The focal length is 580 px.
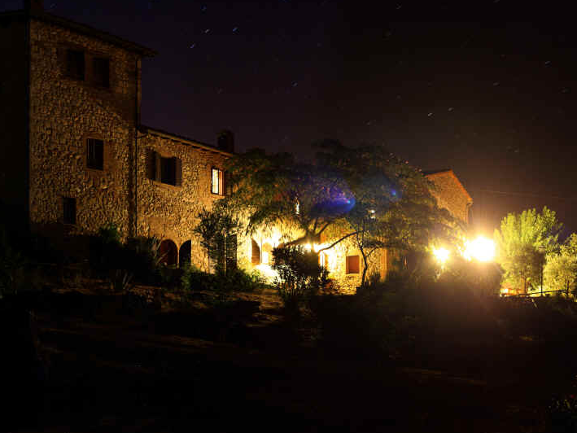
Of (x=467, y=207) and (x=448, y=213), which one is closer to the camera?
(x=448, y=213)

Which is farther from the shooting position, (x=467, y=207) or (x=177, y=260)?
(x=467, y=207)

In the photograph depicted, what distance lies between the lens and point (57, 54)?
64.3ft

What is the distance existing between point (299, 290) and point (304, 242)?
12.4 feet

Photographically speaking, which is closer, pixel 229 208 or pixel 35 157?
pixel 35 157

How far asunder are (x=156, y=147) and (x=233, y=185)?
11.3 ft

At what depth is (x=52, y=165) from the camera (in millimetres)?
19189

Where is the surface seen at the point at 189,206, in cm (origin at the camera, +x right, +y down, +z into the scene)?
(-417, -43, 2432)

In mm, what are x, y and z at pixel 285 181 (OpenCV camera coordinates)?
(-129, -1329, 21979)

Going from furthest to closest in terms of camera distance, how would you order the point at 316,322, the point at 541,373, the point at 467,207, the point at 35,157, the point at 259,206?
the point at 467,207 > the point at 259,206 > the point at 35,157 > the point at 316,322 > the point at 541,373

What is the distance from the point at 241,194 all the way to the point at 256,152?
5.86ft

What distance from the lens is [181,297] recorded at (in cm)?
1616

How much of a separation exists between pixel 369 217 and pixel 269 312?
7.27 metres

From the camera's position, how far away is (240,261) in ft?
82.6

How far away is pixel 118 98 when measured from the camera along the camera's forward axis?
70.9 ft

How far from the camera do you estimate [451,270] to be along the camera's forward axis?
71.2 ft

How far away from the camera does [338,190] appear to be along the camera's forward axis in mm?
21985

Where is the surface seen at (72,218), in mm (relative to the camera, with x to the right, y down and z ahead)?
(-7471, 75, 19757)

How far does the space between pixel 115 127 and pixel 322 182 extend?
26.4 feet

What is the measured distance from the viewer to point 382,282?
22.8m

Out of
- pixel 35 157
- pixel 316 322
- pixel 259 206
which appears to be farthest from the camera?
pixel 259 206

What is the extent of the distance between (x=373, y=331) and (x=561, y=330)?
5872 millimetres

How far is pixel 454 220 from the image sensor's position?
2279 centimetres
